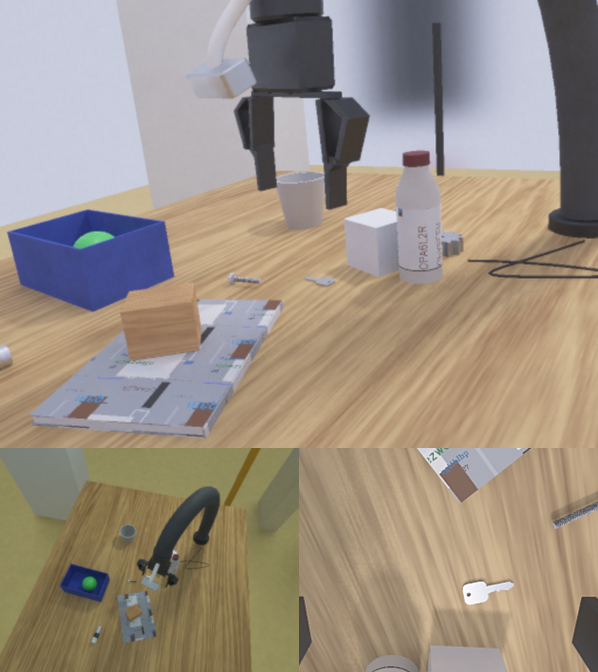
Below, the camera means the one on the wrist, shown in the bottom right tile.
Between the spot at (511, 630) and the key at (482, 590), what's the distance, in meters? 0.050 meters
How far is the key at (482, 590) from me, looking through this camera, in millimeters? 263 millimeters
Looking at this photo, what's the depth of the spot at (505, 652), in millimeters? 293 millimeters
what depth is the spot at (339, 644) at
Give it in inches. 10.8 inches
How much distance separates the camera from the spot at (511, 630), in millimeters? 284 millimeters
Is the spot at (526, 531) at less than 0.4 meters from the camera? yes
